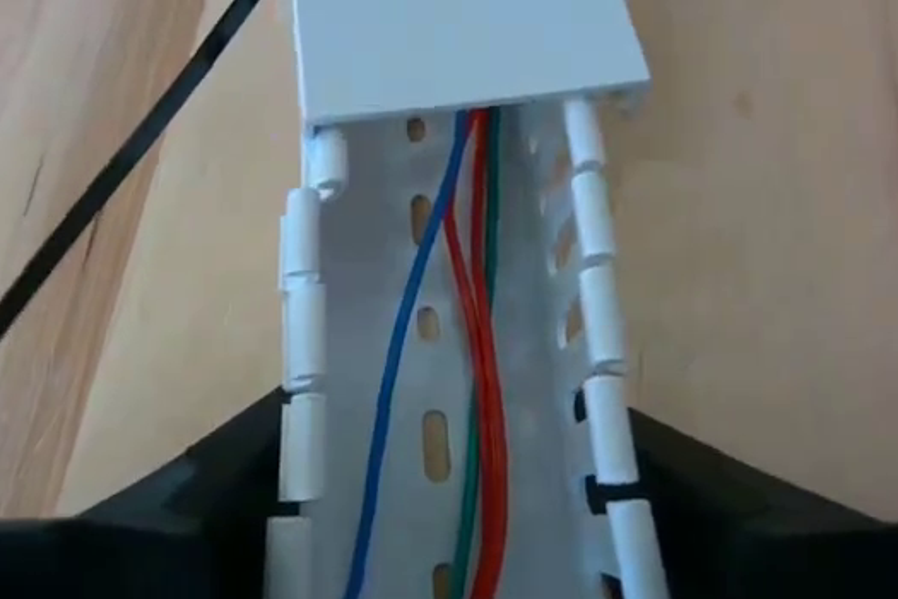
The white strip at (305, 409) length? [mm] 14
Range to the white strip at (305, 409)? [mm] 76
